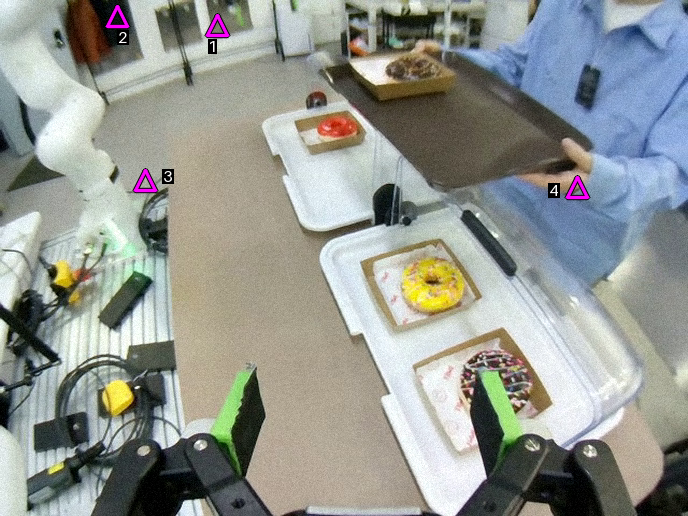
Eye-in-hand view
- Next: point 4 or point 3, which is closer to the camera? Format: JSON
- {"value": "point 4"}
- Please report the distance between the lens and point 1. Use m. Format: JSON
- {"value_m": 3.48}
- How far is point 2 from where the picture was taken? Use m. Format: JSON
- {"value_m": 2.88}
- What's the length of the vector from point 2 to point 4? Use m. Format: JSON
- {"value_m": 4.33}
